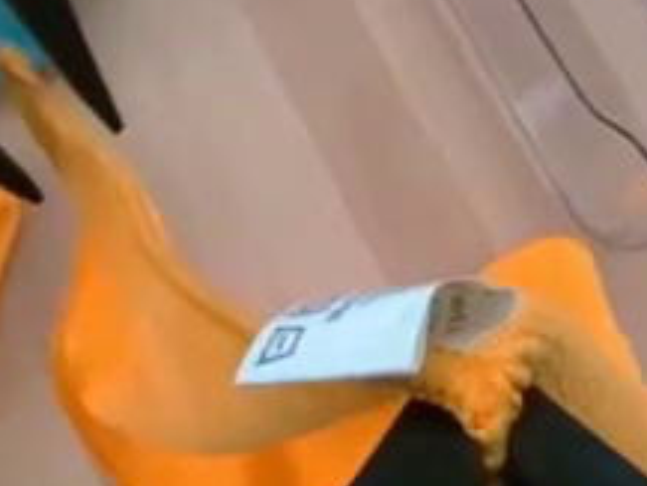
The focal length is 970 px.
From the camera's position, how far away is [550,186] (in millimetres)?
429

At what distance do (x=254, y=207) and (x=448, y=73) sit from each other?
0.356 ft

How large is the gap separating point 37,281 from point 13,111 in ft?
0.254

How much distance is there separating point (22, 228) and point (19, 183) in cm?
13.0

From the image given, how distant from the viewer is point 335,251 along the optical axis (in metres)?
0.420

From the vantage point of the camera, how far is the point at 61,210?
0.423m

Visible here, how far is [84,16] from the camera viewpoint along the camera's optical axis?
0.450 meters

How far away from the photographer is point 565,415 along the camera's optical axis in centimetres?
9.0

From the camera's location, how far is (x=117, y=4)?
45.1 centimetres

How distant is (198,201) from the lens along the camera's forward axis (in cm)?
42.5

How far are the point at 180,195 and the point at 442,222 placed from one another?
0.114 m

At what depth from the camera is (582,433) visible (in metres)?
0.086

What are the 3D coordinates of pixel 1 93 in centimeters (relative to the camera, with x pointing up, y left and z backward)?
(6.5, 14.0, -43.7)

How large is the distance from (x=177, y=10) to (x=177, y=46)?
0.018 metres

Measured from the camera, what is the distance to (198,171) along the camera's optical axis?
429mm

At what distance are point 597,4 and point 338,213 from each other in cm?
16.2

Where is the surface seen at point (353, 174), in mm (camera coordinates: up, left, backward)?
(30, -14, -430)

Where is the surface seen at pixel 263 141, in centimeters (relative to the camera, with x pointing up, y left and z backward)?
(4.4, 2.6, -43.4)
